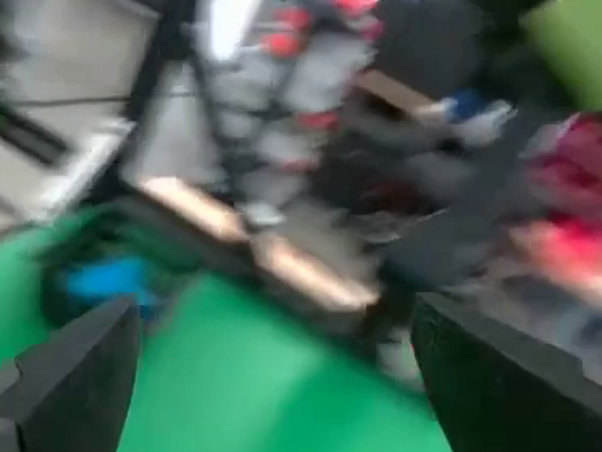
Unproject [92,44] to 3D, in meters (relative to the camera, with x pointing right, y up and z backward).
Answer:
(-1.556, 1.361, -3.678)

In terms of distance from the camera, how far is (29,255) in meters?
0.444

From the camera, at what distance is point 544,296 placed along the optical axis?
2608 mm

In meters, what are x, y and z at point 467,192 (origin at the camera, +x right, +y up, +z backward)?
(0.167, 0.034, -0.564)

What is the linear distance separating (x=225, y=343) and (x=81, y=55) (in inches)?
142.50

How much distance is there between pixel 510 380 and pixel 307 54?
7.743ft

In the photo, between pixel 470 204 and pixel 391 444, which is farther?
pixel 470 204

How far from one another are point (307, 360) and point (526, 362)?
0.467 m

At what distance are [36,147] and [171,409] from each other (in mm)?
408

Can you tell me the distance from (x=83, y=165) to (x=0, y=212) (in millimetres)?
1599

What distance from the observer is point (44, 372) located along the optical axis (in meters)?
0.065

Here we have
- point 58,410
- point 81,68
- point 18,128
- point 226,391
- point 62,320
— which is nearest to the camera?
point 58,410

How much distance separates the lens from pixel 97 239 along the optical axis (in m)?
0.465

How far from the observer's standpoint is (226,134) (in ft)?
1.881

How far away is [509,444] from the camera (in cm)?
7.9

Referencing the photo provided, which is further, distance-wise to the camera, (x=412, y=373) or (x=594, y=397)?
(x=412, y=373)

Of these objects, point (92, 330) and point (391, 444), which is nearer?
point (92, 330)

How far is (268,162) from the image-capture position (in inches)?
109.79

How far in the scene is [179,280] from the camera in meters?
0.498

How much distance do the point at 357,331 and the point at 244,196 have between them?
197 millimetres

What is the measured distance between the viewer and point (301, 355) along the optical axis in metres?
0.528

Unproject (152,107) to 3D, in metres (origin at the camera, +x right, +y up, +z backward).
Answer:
(-0.166, 0.132, -0.558)

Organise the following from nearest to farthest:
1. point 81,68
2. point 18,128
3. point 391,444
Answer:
point 391,444, point 18,128, point 81,68
